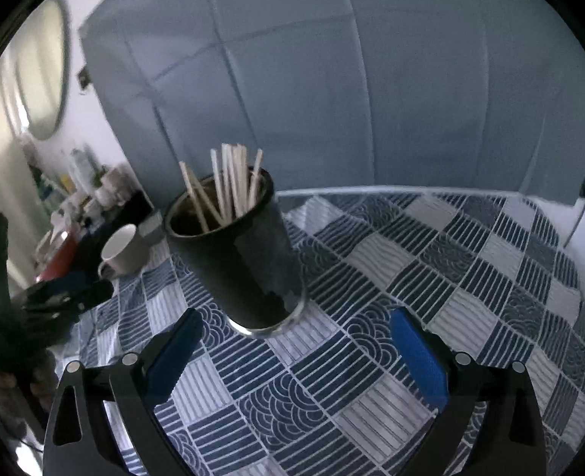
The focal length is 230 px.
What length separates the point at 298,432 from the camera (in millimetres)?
173

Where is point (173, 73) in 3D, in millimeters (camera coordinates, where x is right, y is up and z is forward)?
(-221, 309, 312)

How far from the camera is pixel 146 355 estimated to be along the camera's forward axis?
0.225ft

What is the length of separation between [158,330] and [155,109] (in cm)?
42.8

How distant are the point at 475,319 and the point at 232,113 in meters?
0.486

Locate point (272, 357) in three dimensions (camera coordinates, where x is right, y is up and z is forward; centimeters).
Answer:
(-2.3, -13.6, 24.3)

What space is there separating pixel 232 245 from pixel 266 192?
50 mm

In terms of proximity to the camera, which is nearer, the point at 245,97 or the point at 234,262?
the point at 234,262

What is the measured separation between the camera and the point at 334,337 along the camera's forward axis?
245 millimetres

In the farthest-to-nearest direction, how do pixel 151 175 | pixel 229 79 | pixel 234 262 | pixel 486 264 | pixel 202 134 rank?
pixel 151 175
pixel 202 134
pixel 229 79
pixel 486 264
pixel 234 262

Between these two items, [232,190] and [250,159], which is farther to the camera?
[250,159]

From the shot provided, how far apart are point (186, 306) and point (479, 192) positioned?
0.572 meters

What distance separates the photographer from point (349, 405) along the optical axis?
185 mm

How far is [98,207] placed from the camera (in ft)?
1.720

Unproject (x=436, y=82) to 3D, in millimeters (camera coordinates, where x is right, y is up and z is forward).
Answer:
(219, 239, 245)

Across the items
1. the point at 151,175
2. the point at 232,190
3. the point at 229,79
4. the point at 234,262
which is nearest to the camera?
the point at 234,262

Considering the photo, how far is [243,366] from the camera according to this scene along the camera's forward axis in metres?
0.239

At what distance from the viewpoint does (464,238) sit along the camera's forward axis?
0.975 ft

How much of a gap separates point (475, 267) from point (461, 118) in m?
0.239

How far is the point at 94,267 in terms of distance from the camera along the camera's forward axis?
1.355 feet

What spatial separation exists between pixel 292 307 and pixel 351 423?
149mm

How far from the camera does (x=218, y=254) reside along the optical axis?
0.580 ft

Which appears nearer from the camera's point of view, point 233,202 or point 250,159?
point 233,202
